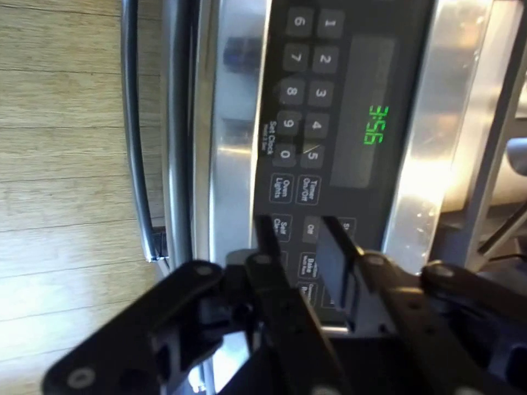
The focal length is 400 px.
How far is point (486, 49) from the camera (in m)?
0.23
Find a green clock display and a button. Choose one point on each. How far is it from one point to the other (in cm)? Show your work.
Green clock display: pixel (376, 111), depth ≈ 24.3 cm
Button: pixel (330, 25), depth ≈ 22.5 cm
Gap in the image plane ≈ 5.5 cm
Depth gap = 24.3 - 22.5 = 1.8 cm
Distance = √(gap in the image plane² + depth gap²) = √(5.5² + 1.8²) = 5.8 cm
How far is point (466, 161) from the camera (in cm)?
25.4
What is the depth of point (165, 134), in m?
0.35
